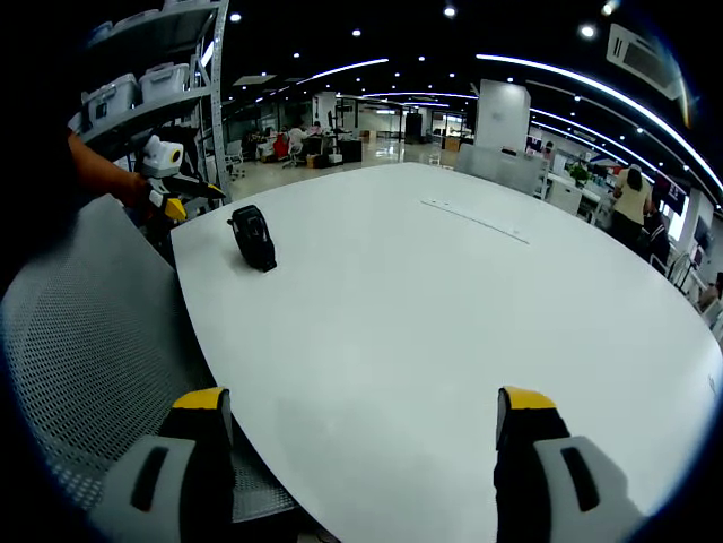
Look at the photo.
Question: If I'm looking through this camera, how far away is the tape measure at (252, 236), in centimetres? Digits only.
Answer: 32.3

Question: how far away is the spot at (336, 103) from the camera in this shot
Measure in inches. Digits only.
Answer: 207.0

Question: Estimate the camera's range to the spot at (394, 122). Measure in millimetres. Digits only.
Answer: 5518

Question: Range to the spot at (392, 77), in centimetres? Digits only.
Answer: 477.8

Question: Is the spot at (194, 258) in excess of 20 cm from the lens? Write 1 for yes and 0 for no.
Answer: 1

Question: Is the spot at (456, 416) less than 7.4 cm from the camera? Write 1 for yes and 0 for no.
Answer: 0

